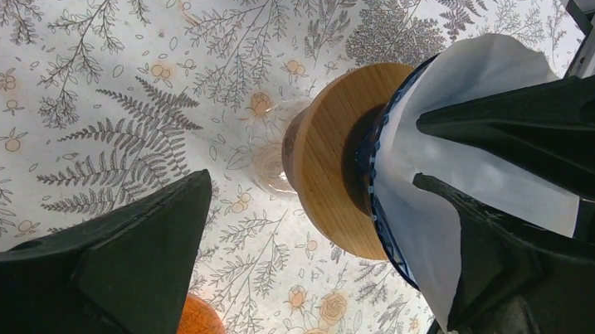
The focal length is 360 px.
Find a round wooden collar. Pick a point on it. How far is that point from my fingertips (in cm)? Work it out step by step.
Where the fingertips would meet: at (310, 183), depth ≈ 14.9 cm
Round wooden collar: at (328, 176), depth ≈ 16.8 cm
Ahead = object depth - fingertip depth = 16.8 - 14.9 = 1.9 cm
Right of the fingertips ≈ 0.8 cm
Down from the fingertips ≈ -0.1 cm
Straight-line distance = √(ahead² + right² + down²) = √(1.9² + 0.8² + (-0.1)²) = 2.1 cm
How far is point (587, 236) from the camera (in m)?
0.363
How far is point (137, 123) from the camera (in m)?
0.268
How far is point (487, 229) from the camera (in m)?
0.086
